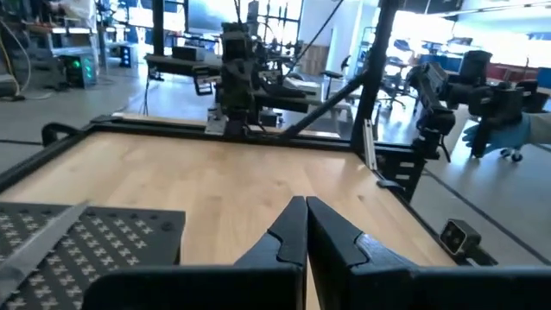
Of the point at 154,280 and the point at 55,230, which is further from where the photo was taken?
the point at 55,230

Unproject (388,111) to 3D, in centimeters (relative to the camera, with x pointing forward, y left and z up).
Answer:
(491.5, -199.0, 76.2)

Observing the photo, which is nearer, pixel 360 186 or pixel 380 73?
pixel 360 186

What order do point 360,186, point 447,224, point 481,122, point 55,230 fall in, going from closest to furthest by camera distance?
point 55,230
point 447,224
point 360,186
point 481,122

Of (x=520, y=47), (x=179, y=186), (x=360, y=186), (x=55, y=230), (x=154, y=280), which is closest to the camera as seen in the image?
(x=154, y=280)

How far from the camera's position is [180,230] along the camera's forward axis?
21.9 centimetres

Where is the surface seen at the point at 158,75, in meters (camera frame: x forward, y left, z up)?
(1.279, 0.535, 0.363)

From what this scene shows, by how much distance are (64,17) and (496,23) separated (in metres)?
6.716

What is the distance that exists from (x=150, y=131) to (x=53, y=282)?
2.139 feet

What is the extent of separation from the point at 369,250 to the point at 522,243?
273.8 cm

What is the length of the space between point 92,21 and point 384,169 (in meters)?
5.577

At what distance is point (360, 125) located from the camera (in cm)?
81.4

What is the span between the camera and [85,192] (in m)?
0.481

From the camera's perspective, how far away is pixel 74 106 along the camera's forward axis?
143.28 inches

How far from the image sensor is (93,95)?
165.09 inches

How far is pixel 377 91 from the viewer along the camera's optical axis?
0.770 metres

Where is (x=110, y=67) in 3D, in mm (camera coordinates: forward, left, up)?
(5610, 3306, 1752)

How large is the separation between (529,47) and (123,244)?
5.332 meters

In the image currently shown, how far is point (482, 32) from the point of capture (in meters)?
4.396

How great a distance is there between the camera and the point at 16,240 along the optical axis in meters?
0.186

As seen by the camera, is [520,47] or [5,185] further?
[520,47]

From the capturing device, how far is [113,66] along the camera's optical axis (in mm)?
5620

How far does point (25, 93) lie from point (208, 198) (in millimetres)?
4814
